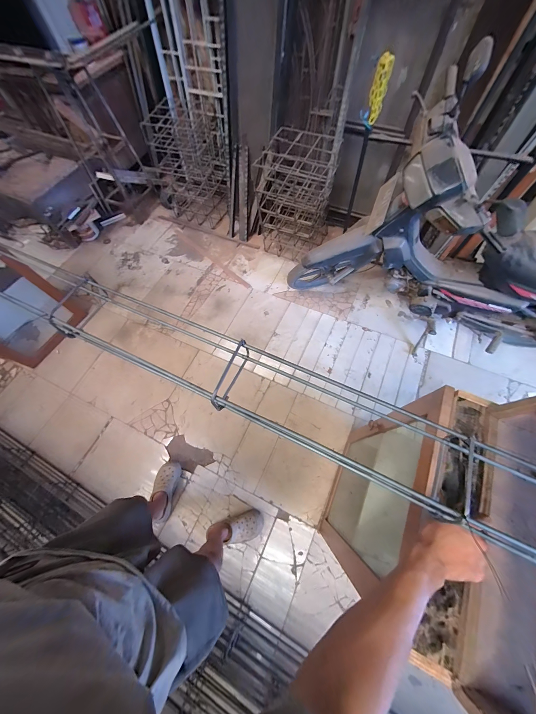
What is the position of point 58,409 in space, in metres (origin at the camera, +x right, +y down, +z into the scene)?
(-1.347, 0.337, 1.608)

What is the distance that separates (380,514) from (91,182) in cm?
299.6

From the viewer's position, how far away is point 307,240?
6.230 feet

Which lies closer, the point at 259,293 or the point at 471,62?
the point at 471,62

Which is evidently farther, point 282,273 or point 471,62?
point 282,273

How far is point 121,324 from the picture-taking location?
1.88 meters

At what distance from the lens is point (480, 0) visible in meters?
1.27

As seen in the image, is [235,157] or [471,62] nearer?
[471,62]

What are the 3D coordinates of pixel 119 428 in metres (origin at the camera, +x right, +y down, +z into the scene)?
(-0.909, 0.438, 1.525)

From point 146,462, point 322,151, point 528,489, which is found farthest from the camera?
point 322,151

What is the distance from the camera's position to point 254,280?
1946 mm

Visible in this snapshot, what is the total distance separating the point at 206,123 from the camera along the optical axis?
189.7 centimetres

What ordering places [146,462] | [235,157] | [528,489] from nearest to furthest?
[528,489], [146,462], [235,157]

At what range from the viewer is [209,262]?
79.96 inches

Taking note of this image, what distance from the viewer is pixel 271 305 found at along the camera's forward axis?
72.37 inches

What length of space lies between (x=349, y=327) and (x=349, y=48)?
1532 millimetres

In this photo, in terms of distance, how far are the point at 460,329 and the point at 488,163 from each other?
0.96 m

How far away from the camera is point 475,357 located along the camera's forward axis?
1.58 meters

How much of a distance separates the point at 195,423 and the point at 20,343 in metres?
1.45

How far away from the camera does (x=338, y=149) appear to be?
5.542ft

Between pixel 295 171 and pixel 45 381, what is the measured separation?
2.18m

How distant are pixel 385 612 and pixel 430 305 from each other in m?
1.49

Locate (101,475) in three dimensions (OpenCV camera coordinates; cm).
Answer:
(-93.3, 66.3, 140.0)
